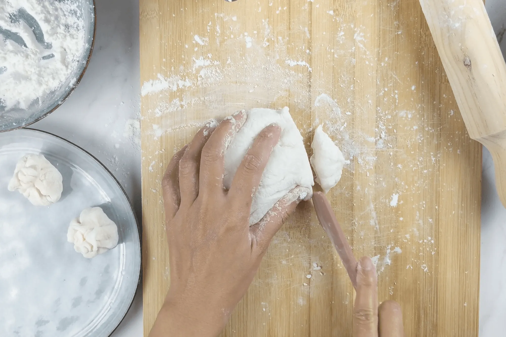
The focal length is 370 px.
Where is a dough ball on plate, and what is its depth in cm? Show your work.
Position in the image: (37, 180)
Endpoints: (17, 163), (59, 199)
Span in pixels = √((59 − 17)² + (199 − 163)²) = 55 px
Physical span ≈ 4.6 cm
Distance from the camera = focal length × physical span ÷ span in pixels = 370 × 4.6 ÷ 55 = 30.9 cm
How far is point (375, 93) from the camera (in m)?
0.32
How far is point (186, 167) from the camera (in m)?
0.30
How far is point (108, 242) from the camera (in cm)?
31.2
